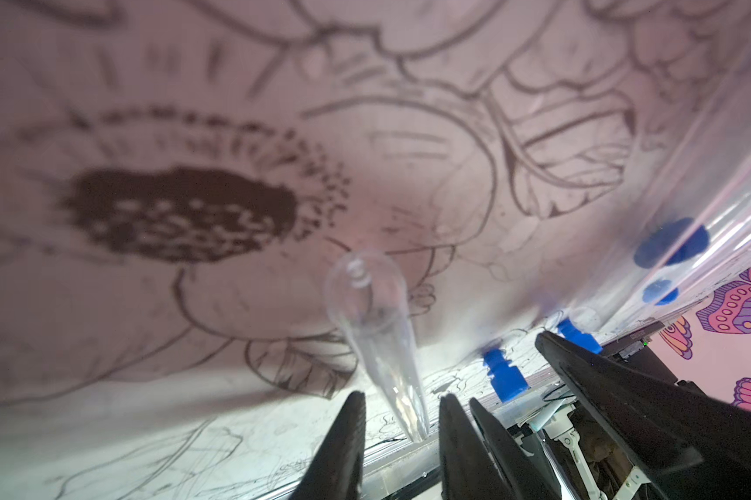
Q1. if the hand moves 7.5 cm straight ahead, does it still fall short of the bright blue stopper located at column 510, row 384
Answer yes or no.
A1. no

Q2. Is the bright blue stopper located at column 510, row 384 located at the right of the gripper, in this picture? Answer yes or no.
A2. yes

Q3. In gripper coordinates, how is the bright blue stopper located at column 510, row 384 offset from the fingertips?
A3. right by 5.0 cm, down by 3.0 cm and forward by 3.3 cm

